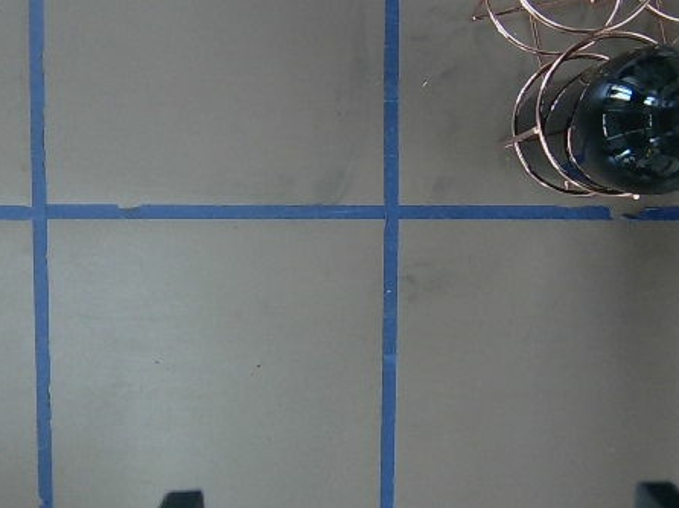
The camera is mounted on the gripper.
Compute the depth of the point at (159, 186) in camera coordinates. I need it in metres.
0.491 m or so.
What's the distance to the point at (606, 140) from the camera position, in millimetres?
321 mm from the camera.
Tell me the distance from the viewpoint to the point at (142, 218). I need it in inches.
Its depth is about 19.4 in.
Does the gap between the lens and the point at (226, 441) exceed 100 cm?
no
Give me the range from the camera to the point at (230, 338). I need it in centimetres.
50.1 cm.
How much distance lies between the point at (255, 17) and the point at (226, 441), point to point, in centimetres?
roughly 29.8 cm
